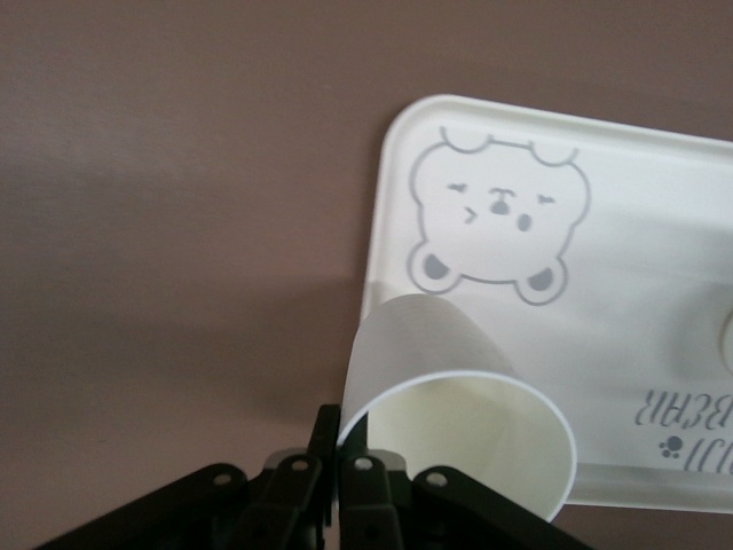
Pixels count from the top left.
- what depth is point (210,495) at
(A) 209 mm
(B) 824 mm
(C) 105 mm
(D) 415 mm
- C
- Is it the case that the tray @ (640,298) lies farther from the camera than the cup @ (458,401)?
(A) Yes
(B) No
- A
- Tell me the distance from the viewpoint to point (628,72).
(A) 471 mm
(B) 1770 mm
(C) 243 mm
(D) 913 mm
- C
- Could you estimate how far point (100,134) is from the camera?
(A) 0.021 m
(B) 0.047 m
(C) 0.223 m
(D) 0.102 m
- C
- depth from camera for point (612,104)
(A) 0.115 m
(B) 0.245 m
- B
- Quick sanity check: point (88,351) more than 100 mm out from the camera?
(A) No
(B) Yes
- B
